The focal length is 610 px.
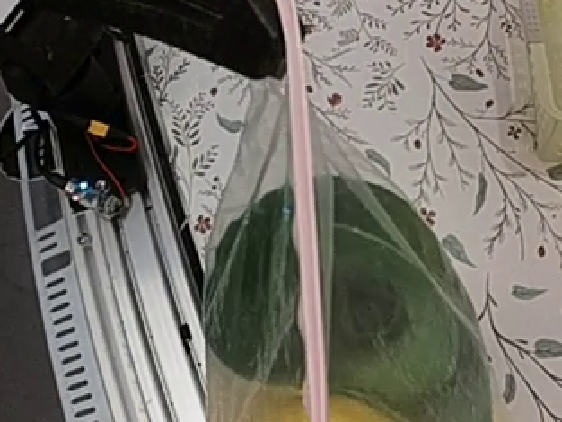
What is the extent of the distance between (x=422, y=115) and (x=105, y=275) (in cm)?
28.7

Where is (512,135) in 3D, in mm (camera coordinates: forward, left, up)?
(462, -185, 59)

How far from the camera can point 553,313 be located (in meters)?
0.404

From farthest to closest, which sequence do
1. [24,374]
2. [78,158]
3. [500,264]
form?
[78,158], [24,374], [500,264]

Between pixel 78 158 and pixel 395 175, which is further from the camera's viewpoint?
pixel 78 158

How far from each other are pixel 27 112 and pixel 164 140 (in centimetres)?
15.7

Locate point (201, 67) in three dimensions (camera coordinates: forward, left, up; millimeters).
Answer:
(542, 72, 129)

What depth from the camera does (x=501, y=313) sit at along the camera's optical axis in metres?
0.412

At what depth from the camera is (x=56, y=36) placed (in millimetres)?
417

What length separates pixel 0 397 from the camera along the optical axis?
0.453m

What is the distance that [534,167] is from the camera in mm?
449

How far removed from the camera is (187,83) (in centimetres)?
53.8

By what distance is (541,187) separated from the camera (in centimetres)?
44.1

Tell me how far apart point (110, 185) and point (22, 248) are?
10.0 cm

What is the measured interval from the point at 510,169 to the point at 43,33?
1.205 feet

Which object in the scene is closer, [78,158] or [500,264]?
[500,264]

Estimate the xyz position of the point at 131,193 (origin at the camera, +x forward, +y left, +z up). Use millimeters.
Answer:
(501, 124, 14)

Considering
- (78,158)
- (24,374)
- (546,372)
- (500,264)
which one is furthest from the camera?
(78,158)

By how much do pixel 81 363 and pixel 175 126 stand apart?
21.4cm

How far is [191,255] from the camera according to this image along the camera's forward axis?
1.557 feet

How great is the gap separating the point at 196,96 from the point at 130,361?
23.4 cm

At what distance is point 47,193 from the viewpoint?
1.703ft

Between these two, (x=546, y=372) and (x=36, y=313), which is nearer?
(x=546, y=372)
